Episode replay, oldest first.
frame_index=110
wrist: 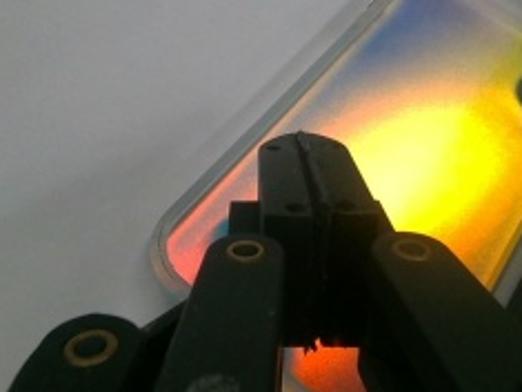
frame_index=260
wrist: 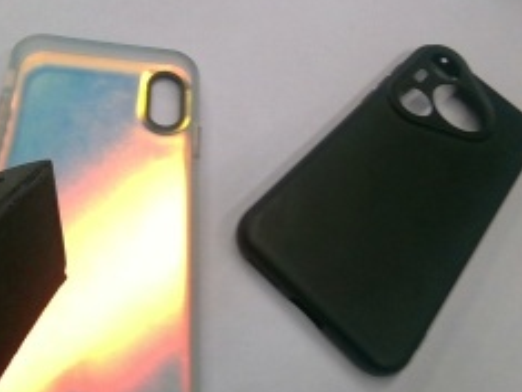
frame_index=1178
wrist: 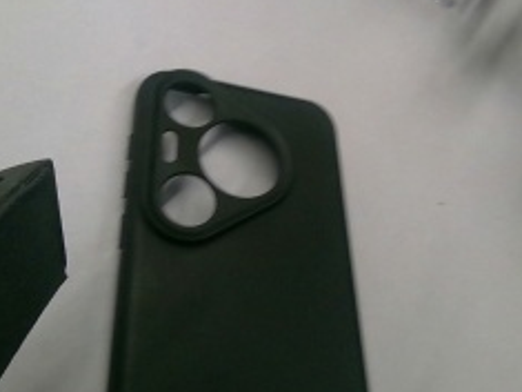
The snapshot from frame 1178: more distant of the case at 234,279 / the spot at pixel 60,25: the spot at pixel 60,25
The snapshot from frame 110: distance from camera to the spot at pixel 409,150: 15cm
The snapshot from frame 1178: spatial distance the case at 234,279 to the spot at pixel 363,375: 5cm
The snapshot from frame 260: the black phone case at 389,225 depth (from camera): 19cm
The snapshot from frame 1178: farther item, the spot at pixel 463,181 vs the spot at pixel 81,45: the spot at pixel 463,181
